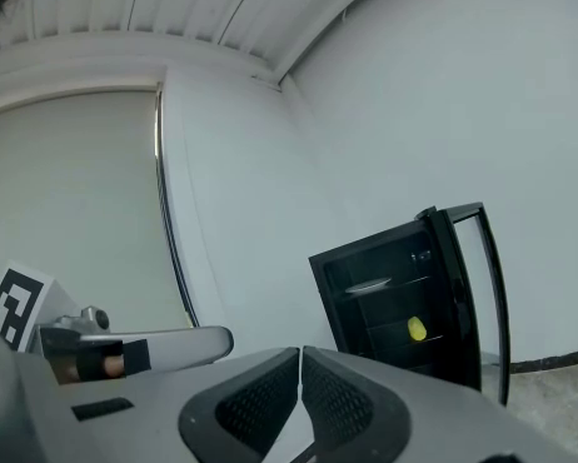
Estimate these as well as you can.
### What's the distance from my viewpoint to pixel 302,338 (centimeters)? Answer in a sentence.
Pixel 302,338 sits 86.6 cm from the camera.

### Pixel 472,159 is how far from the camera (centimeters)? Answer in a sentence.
From the lens, pixel 472,159 is about 67.5 cm away.

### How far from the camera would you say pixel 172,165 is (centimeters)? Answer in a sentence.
As far as I can tell, pixel 172,165 is 83.5 cm from the camera.

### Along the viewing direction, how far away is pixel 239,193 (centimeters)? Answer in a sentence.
Along the camera's viewing axis, pixel 239,193 is 99.4 cm out.

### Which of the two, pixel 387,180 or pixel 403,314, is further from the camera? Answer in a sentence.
Ranking pixel 387,180 and pixel 403,314 by depth, the farther comes out as pixel 387,180.

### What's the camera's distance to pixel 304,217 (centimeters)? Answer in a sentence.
The camera sees pixel 304,217 at a depth of 119.1 cm.

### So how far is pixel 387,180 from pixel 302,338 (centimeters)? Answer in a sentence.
The distance separating pixel 387,180 and pixel 302,338 is roughly 101.5 cm.

